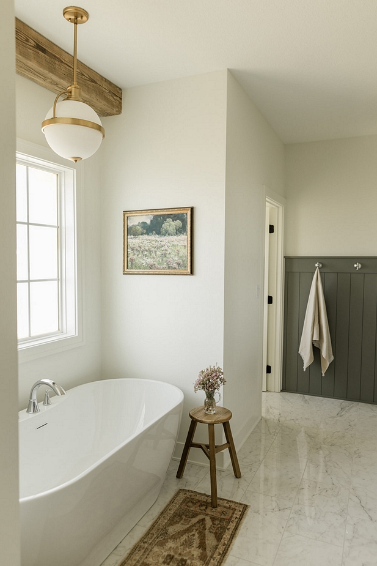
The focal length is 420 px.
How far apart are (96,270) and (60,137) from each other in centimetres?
148

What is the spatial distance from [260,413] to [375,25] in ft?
9.98

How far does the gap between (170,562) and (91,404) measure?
114cm

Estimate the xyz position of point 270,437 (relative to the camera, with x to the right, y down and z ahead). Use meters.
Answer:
(0.67, 1.26, 3.42)

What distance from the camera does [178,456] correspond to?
300 centimetres

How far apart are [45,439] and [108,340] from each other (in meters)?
1.01

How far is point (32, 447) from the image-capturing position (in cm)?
231

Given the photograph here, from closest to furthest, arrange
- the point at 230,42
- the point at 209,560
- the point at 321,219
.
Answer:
1. the point at 209,560
2. the point at 230,42
3. the point at 321,219

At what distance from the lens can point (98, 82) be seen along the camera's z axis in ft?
9.46

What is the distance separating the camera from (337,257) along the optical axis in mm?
4380

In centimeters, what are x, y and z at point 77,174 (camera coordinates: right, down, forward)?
(-80, -78, 301)

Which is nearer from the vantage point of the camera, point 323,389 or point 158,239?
point 158,239

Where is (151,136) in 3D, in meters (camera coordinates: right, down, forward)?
(-0.27, -1.07, 3.06)

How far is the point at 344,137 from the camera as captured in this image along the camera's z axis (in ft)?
14.3

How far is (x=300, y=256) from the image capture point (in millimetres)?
4575

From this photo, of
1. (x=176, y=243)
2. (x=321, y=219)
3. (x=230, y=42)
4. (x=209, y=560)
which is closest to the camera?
(x=209, y=560)

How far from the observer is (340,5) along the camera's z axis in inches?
83.8

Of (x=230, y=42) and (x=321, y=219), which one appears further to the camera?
(x=321, y=219)

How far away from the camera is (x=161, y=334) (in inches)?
121

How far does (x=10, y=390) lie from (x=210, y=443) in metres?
1.84

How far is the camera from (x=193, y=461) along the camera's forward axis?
2.96 meters

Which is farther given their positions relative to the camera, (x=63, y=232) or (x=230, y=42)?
(x=63, y=232)

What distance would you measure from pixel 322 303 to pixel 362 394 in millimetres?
1031
